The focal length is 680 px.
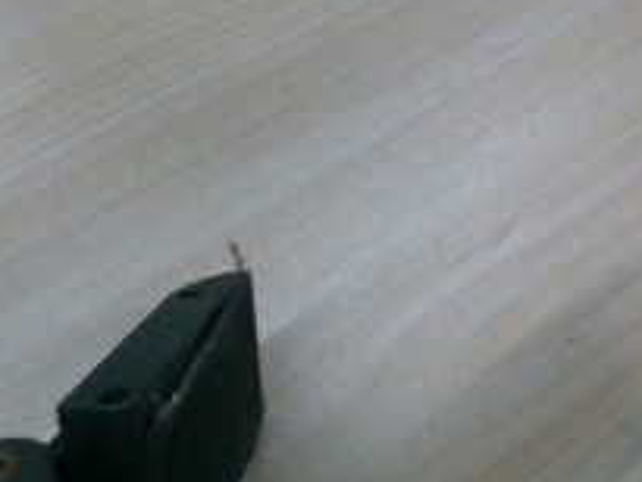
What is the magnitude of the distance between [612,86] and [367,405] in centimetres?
8.3

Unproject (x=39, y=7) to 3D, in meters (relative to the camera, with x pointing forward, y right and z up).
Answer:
(0.143, -0.053, 0.045)

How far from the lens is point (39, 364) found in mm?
114

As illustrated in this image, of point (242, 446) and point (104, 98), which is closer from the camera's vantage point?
point (242, 446)

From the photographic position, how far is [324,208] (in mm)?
124

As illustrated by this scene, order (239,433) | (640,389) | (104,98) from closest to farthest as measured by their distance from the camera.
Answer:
(239,433) < (640,389) < (104,98)

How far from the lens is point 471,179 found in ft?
0.414

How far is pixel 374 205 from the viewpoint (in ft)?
0.408

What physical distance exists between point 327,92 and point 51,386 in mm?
70

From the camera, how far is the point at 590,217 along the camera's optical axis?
12.2 centimetres

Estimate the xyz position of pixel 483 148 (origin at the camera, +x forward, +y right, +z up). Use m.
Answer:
(0.129, 0.032, 0.018)

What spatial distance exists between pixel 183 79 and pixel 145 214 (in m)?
0.029

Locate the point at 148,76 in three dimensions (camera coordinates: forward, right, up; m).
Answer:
(0.136, -0.032, 0.031)

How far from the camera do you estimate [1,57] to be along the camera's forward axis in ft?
0.454

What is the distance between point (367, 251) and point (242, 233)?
0.072ft

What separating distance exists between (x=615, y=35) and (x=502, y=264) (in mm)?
61

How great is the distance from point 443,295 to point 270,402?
34 millimetres

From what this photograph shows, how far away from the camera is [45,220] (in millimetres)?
124

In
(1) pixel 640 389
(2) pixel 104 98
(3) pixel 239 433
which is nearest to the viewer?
(3) pixel 239 433

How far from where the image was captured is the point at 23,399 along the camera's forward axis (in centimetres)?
11.2

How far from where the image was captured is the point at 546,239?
12.1 centimetres

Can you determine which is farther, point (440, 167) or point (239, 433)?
point (440, 167)
